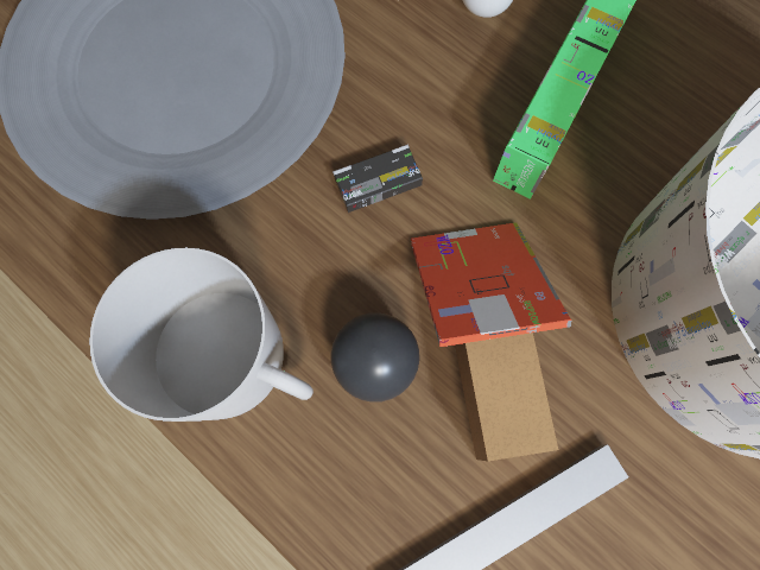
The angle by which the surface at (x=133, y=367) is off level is 87°.
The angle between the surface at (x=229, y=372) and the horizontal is 0°.
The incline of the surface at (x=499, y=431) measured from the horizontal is 0°.
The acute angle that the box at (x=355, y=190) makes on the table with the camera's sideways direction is 21°.
